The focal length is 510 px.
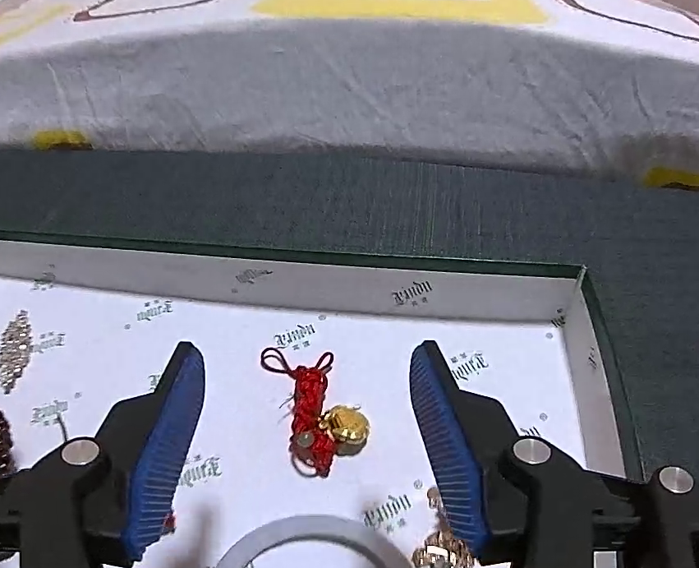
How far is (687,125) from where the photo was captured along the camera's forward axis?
0.335 m

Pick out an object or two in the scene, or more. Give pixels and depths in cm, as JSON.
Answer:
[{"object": "red knot charm", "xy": [312, 416], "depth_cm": 19.1}, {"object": "white-lined tray", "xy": [572, 295], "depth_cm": 21.4}]

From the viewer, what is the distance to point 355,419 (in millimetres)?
191

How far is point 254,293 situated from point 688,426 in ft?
0.709

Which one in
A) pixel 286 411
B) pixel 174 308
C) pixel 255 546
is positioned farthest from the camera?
pixel 174 308

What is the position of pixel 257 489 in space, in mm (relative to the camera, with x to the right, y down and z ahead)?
(-33, 77, 175)

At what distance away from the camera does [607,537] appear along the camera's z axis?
0.071 meters

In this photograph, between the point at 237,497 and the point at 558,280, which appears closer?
the point at 237,497

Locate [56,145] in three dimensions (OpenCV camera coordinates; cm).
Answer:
(-28.6, -13.0, 42.2)

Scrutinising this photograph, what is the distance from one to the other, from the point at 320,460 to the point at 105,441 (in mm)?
113

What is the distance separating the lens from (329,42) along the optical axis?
1.165 ft

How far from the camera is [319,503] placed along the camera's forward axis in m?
0.172

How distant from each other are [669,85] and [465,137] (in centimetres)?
18.0

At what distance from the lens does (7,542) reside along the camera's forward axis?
62 mm

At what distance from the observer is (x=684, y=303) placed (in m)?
0.248

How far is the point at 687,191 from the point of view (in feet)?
1.136

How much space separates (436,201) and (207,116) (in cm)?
20.6

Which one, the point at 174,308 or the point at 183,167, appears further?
the point at 183,167
